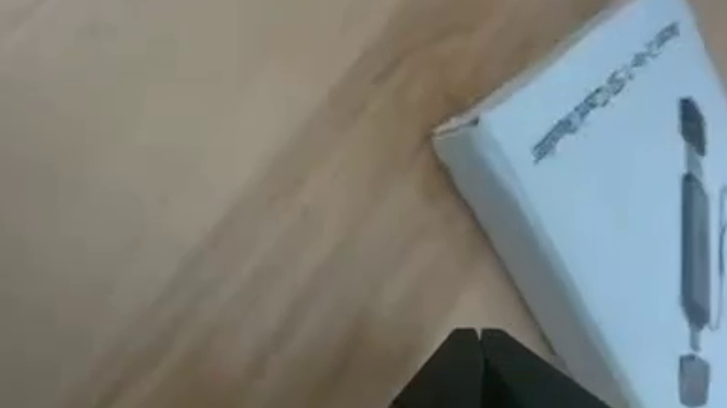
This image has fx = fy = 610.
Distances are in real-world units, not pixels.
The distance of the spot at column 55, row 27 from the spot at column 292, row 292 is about 0.05 m.
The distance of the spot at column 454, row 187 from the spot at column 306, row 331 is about 0.04 m.
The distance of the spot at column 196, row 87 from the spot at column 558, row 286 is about 0.07 m.
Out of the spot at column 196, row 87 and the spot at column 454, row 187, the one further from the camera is the spot at column 454, row 187.
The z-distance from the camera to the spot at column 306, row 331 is 0.10 m.
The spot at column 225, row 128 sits 0.10 m from the camera.
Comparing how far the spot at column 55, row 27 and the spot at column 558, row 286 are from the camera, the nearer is the spot at column 55, row 27.
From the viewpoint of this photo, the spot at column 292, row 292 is 0.10 m away.
